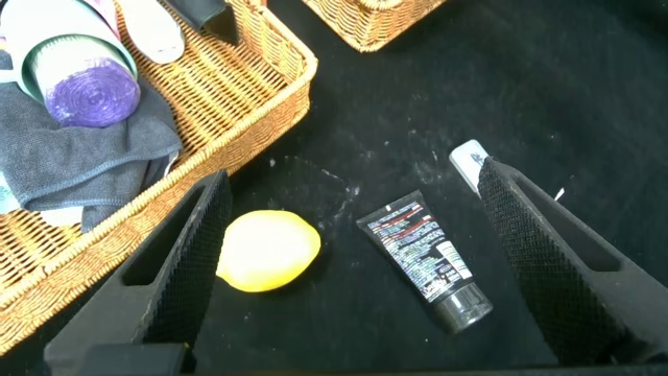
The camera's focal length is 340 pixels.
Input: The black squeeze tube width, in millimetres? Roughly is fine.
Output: About 51 mm
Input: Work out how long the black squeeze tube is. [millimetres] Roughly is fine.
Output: About 128 mm
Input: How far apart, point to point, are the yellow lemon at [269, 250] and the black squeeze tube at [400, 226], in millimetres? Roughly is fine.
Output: About 132 mm
